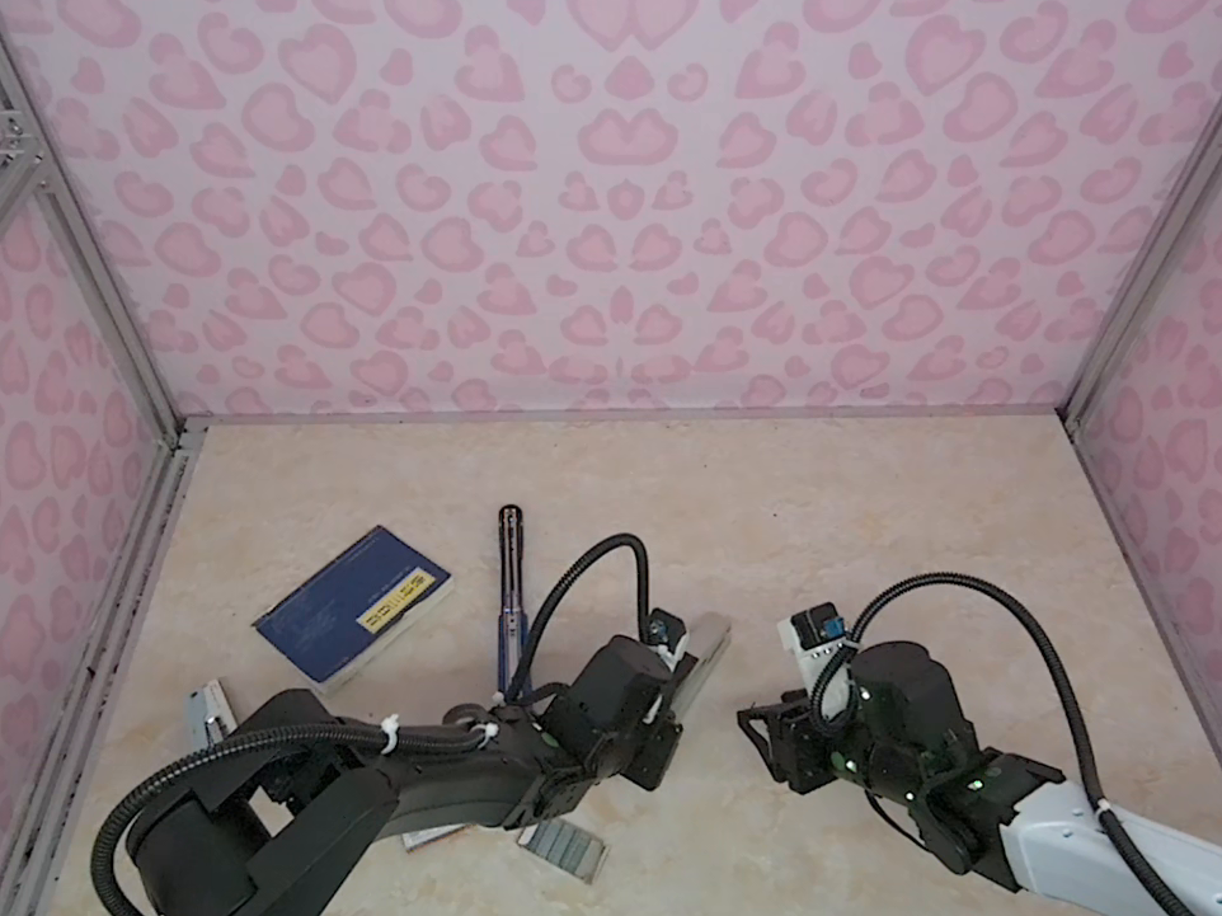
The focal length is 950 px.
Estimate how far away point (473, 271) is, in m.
1.100
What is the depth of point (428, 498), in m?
1.148
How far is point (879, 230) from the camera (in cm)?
107.0
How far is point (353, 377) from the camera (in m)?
1.214
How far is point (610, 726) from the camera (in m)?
0.727
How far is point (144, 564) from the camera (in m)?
1.110
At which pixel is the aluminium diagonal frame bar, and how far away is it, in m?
(3, 188), 0.876 m
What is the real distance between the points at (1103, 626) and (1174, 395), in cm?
28.7
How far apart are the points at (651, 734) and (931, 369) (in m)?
0.667
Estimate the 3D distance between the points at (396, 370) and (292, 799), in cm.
76.0
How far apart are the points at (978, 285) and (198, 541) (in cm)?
96.7
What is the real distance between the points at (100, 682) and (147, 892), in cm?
60.0
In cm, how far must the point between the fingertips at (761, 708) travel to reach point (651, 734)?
12.2
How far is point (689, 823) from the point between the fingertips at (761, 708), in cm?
13.0
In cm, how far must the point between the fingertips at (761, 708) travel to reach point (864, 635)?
15.4
